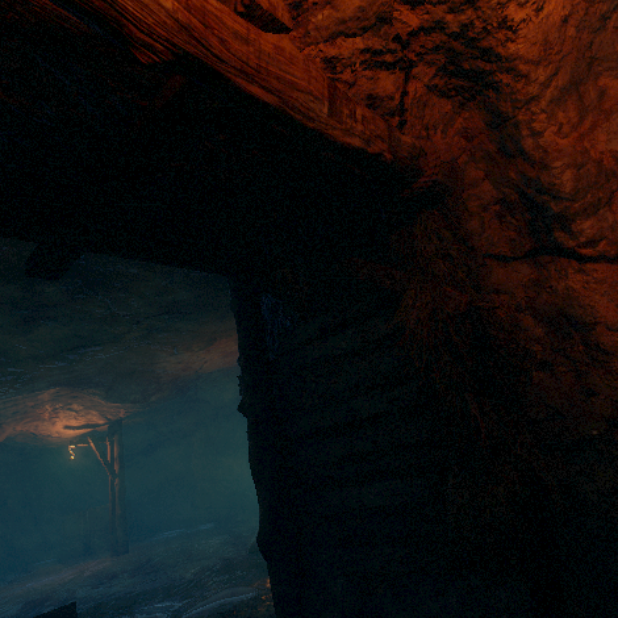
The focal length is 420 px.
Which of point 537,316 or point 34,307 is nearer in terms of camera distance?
point 537,316

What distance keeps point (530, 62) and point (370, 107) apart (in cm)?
115

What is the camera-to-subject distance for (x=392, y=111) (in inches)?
125

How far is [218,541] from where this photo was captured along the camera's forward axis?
13225mm

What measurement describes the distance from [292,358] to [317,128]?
3.05m

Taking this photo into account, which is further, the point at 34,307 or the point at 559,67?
the point at 34,307

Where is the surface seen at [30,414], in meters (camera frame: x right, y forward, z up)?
(-9.44, 15.46, -3.56)

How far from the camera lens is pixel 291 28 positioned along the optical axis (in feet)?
7.09

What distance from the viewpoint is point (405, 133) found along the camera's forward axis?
3316 mm

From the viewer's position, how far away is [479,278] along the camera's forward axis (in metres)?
3.54

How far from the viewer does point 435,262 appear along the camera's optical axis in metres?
3.31

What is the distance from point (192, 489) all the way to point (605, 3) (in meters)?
23.8

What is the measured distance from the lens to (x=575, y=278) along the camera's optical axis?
118 inches

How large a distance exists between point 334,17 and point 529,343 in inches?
111

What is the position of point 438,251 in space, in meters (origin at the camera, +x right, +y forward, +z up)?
(1.06, 3.32, 0.47)

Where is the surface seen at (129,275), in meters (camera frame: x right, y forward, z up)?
(-2.69, 6.61, 0.53)

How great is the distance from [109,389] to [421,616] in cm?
1113

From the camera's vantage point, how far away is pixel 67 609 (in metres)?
5.83

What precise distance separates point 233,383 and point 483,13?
16.0m

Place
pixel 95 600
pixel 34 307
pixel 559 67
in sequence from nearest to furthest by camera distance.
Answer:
pixel 559 67 → pixel 34 307 → pixel 95 600

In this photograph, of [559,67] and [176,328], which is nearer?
[559,67]

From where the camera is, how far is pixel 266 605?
635cm

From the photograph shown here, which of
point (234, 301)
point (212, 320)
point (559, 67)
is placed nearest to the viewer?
point (559, 67)
